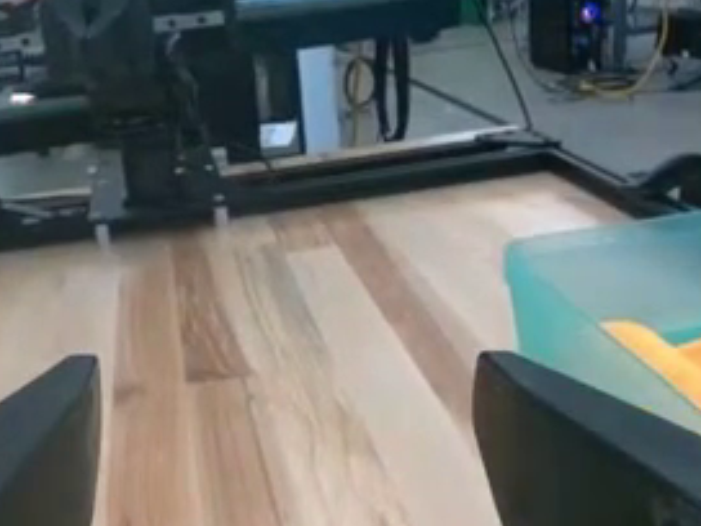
Give the depth of pixel x=225, y=455 relative to the camera. Measure in mm. Use a full sentence.
In this image, the depth of pixel x=225, y=455 is roughly 409 millimeters.
From where this photo was taken, how far away is pixel x=416, y=181? Measure in mm. Use a full sentence.
The range from the camera to pixel x=416, y=181 is 788 millimeters.
Next, the distance between pixel x=643, y=37 and pixel x=3, y=86. Measure in mm. Use a full sentence.
The actual distance between pixel x=643, y=37 and pixel x=3, y=86 is close to 4444 millimeters.
Estimate the distance between the camera and pixel x=240, y=390. Measure in mm. Use a full sentence.
Pixel x=240, y=390 sits 467 millimeters from the camera.
Need the farther of pixel x=643, y=37 and pixel x=3, y=86 from the camera. Use a full sentence.
Of pixel x=643, y=37 and pixel x=3, y=86, the one sitting further away is pixel x=643, y=37.
Which would the camera see as farther away: pixel x=135, y=457 or pixel x=106, y=351? Use a full sentence.
Between pixel x=135, y=457 and pixel x=106, y=351, the more distant from the lens is pixel x=106, y=351.
